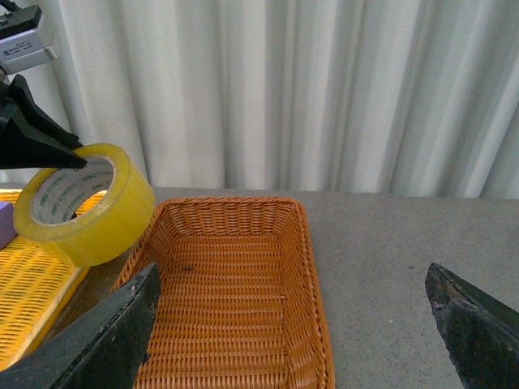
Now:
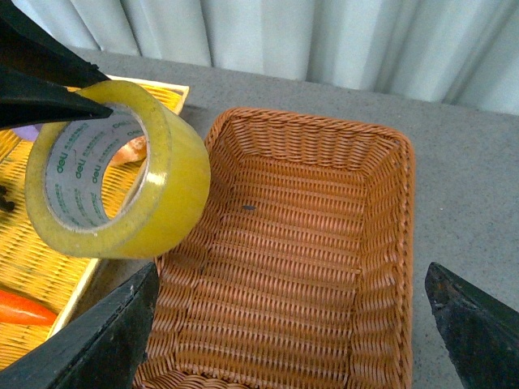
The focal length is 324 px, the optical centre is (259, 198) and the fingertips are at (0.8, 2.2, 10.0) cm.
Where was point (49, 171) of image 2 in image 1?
[35, 202]
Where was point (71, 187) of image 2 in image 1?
[48, 218]
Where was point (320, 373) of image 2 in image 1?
[264, 376]
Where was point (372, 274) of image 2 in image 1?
[292, 296]
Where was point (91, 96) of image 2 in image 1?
[74, 151]
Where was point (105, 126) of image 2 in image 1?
[77, 179]
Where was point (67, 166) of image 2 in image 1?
[47, 203]
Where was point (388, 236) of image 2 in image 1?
[298, 268]
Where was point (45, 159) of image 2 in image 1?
[33, 194]
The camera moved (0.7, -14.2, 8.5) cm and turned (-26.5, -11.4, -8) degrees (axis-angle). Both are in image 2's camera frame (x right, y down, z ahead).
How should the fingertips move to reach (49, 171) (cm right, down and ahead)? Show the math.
In image 1: (35, 202)
Lens distortion: small
With the camera's turn undone = (35, 202) rotated by (26.5, 11.4, 8) degrees = (112, 21)
Parallax in y = 21 - 171 = -150 px
Pixels from centre = 21 - 198 = -177 px
Depth = (focal length * move down - pixels from centre * move ahead) / parallax = (324 * (-14.2) - (-177) * 8.5) / (-150) = (-4600.8 - (-1504.5)) / (-150) = -3096.3 / (-150) = 20.6 cm
Right of the camera ≈ -13.5 cm
Down from the camera ≈ -1.7 cm
Offset = (right, down, depth) - fingertips = (-13.5, -1.7, 20.6) - (0.8, 2.2, 10.0) = (-14.3, -3.9, 10.6) cm
Between the fingers? no
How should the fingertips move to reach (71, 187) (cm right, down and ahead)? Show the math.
In image 1: (48, 218)
Lens distortion: small
With the camera's turn undone = (48, 218) rotated by (26.5, 11.4, 8) degrees = (125, 41)
Parallax in y = 41 - 187 = -146 px
Pixels from centre = 41 - 198 = -157 px
Depth = (focal length * move down - pixels from centre * move ahead) / parallax = (324 * (-14.2) - (-157) * 8.5) / (-146) = (-4600.8 - (-1334.5)) / (-146) = -3266.3 / (-146) = 22.4 cm
Right of the camera = (x - centre x) * depth / focal length = (71 - 259) * 22.4 / 324 = -13.0 cm
Down from the camera = (y - centre y) * depth / focal length = (187 - 198) * 22.4 / 324 = -0.8 cm
Offset = (right, down, depth) - fingertips = (-13.0, -0.8, 22.4) - (0.8, 2.2, 10.0) = (-13.8, -3.0, 12.4) cm
Between the fingers? no
